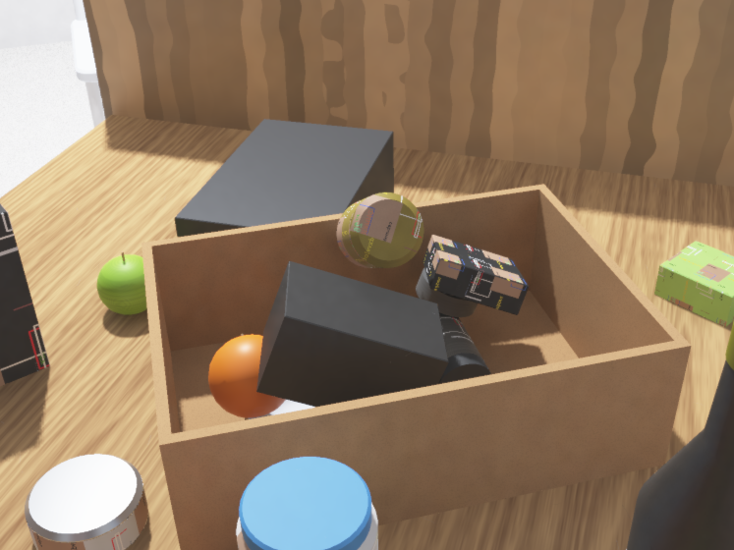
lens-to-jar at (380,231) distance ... 72 cm
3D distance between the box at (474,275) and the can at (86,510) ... 35 cm
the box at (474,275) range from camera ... 75 cm
